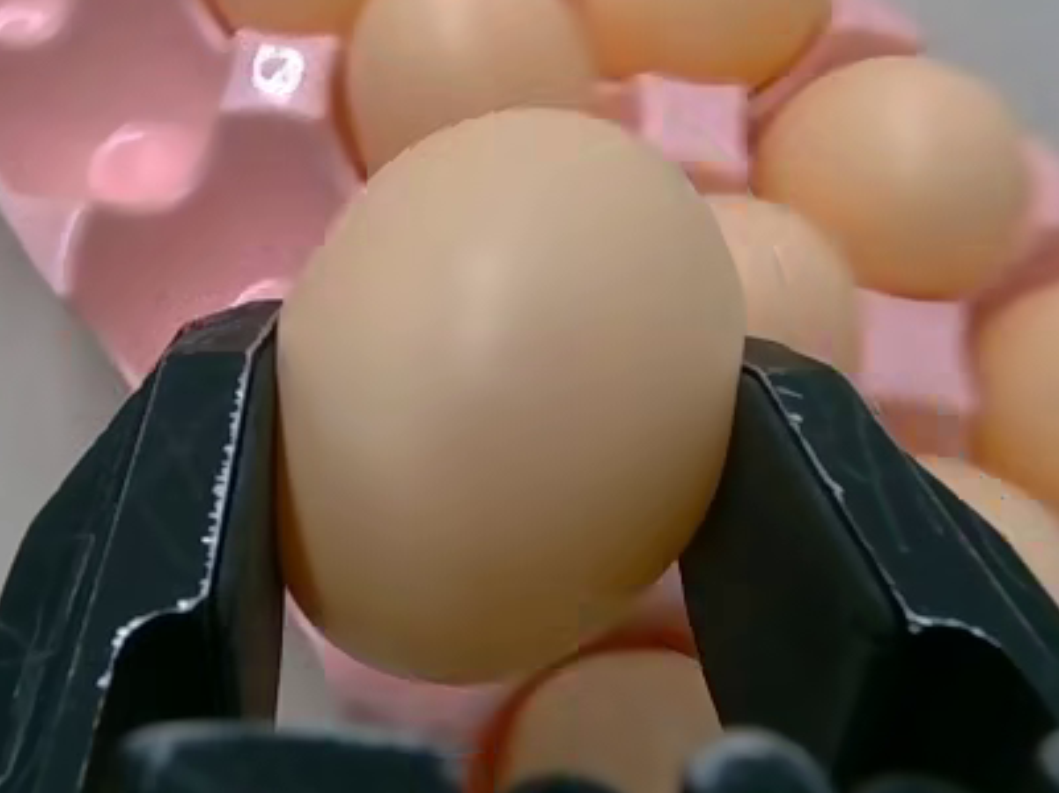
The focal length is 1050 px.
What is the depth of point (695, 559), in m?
0.084
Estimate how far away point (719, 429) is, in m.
0.078
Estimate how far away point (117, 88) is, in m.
0.192
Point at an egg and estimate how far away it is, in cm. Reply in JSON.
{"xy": [513, 392], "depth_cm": 7.2}
